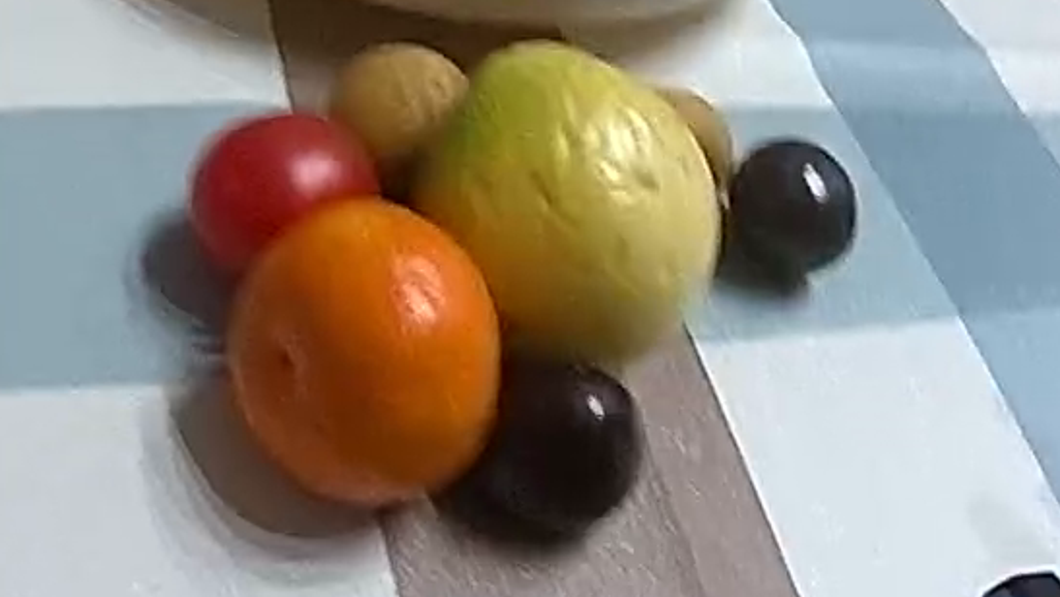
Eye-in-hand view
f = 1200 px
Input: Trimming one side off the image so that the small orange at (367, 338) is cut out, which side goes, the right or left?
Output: Left
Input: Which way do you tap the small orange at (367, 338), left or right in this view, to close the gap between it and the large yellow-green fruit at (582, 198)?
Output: Right
